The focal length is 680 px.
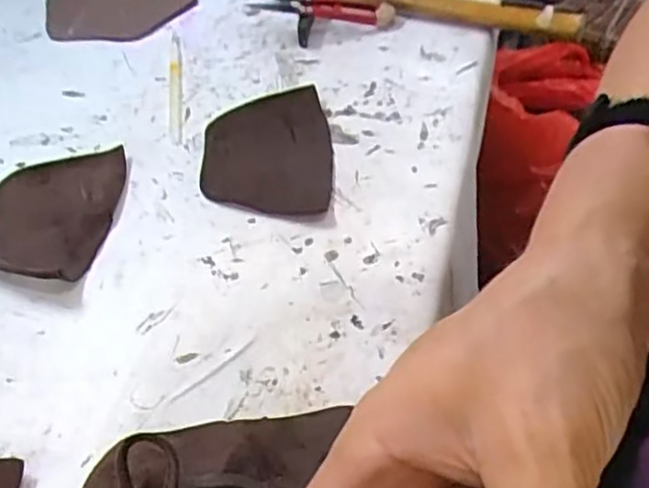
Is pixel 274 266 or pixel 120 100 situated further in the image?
pixel 120 100

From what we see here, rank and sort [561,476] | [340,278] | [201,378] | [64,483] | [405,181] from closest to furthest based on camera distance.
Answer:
1. [561,476]
2. [64,483]
3. [201,378]
4. [340,278]
5. [405,181]

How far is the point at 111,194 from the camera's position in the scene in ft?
1.22

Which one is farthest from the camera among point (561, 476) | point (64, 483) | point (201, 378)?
point (201, 378)

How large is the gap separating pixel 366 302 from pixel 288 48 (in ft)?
0.75

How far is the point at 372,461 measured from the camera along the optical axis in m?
0.17

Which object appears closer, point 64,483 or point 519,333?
point 519,333

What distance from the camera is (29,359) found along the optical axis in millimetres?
299

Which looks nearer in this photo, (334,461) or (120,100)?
(334,461)

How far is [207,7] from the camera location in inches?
20.25

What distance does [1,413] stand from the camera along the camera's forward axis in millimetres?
280

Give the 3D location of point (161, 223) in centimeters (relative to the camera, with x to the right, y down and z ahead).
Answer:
(-8.6, -1.1, 35.5)

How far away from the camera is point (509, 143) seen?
0.70 meters

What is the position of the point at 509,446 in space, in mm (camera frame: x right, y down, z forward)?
(43, 46, 158)

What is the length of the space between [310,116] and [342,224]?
3.77 inches

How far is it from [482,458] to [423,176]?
22.5 centimetres

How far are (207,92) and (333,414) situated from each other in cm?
25.1

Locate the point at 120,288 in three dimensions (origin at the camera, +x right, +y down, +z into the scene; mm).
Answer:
(-98, 21, 325)

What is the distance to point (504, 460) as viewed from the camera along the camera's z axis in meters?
0.16

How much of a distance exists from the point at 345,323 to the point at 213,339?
0.06m

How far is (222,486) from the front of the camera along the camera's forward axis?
0.23 m

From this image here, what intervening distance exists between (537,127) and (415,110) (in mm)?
341

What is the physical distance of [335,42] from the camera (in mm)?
468
